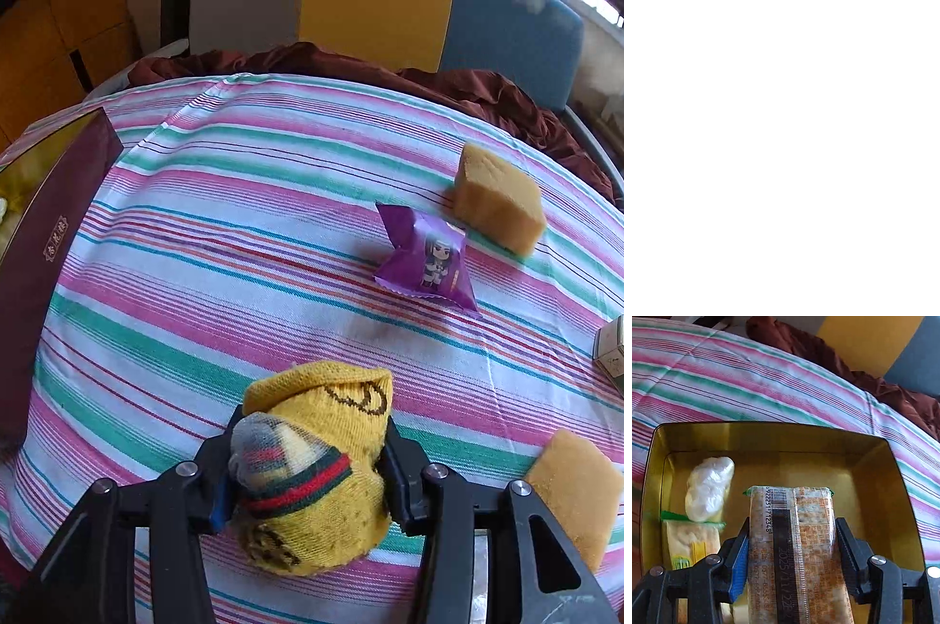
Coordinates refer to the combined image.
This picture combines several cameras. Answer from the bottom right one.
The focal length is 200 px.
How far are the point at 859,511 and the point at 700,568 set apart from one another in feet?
0.70

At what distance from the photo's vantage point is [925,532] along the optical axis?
269mm

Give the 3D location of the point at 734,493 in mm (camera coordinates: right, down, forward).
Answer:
(-53, 24, 197)

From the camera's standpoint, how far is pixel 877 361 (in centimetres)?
72.9

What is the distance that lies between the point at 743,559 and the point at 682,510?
11.7 cm

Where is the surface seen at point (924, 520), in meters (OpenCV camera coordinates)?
(0.245, 0.092, 0.279)

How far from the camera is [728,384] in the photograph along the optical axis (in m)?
0.26

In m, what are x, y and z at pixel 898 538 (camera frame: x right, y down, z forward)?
(0.145, 0.089, 0.214)

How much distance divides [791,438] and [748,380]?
0.13 meters

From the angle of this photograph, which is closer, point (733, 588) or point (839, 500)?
point (733, 588)

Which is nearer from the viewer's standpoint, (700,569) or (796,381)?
(700,569)

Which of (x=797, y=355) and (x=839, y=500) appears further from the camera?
(x=797, y=355)

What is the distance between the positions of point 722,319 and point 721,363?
0.63 meters

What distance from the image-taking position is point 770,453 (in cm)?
23.0

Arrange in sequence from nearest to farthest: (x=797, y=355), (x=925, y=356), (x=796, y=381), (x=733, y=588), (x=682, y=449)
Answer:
(x=733, y=588)
(x=682, y=449)
(x=796, y=381)
(x=797, y=355)
(x=925, y=356)

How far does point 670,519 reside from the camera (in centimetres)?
14.7

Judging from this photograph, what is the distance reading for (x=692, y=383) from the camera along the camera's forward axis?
0.24m

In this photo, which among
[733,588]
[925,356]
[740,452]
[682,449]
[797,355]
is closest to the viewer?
[733,588]

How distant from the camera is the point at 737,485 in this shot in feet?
0.66

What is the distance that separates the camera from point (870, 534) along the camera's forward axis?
9.03 inches

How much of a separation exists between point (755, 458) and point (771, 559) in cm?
14.7

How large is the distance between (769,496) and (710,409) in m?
0.17

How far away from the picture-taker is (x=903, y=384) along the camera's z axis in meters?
0.79
